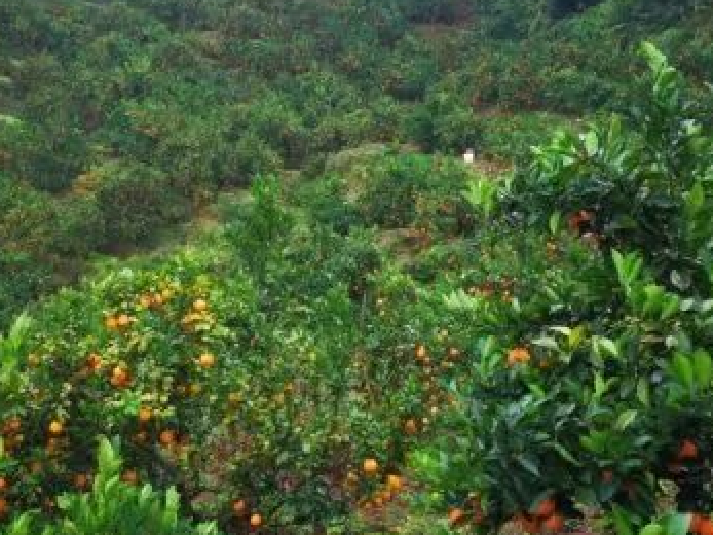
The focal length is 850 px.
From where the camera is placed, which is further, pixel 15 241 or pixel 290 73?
pixel 290 73

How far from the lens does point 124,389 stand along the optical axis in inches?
194

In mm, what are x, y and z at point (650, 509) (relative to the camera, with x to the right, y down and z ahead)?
(918, 752, 2698)

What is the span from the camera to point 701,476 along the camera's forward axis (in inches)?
106

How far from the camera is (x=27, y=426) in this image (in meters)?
4.73

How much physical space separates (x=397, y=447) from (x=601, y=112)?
1239cm

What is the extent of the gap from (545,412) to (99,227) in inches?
523

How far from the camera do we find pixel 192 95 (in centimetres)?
2234

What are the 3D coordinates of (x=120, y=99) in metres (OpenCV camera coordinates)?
(-6.14, -4.36, 21.93)

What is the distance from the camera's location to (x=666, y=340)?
106 inches

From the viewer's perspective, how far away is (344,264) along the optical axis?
11865mm

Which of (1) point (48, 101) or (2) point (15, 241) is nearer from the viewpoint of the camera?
(2) point (15, 241)

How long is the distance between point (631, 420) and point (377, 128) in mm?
18620

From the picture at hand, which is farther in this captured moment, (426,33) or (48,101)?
(426,33)

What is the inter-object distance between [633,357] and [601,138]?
0.96 meters

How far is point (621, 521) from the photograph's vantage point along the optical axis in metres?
1.13

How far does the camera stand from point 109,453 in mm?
2983

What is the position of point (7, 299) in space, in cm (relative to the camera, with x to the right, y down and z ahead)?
(-502, 45, 1220)

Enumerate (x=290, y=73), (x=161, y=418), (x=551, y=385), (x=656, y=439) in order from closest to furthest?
(x=656, y=439) → (x=551, y=385) → (x=161, y=418) → (x=290, y=73)

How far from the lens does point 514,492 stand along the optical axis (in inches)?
116

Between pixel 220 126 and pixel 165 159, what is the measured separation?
2035mm

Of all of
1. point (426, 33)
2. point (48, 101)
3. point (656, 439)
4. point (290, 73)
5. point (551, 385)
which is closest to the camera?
point (656, 439)

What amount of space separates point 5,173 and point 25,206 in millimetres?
2339
